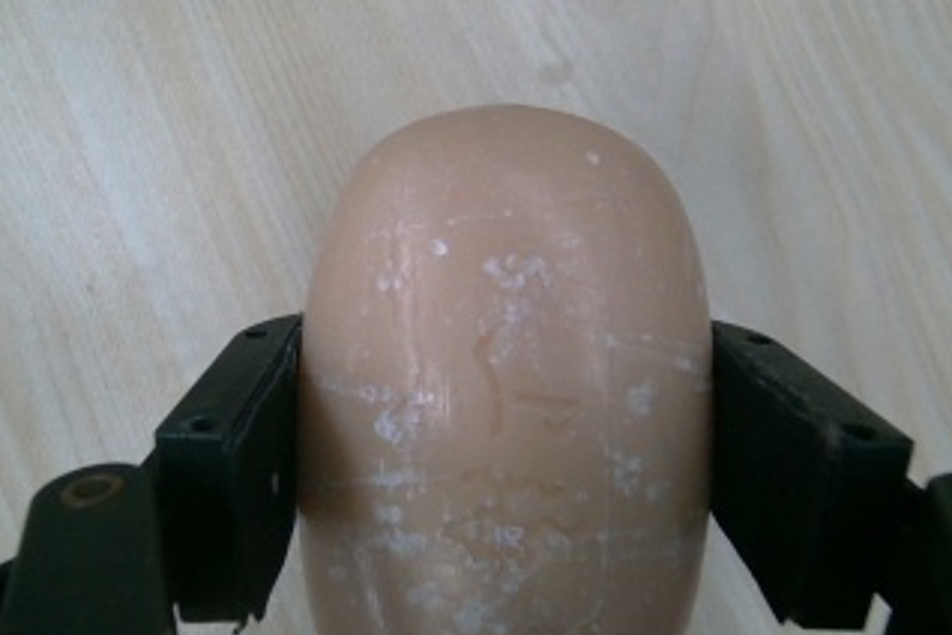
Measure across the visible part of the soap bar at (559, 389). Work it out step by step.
True span ≈ 5.1 cm
Opposite edges: (300, 389), (708, 389)
Span in the image = 708 - 300 = 408 px
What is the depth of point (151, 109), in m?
0.151
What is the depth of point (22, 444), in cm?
14.6
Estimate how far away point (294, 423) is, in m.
0.084
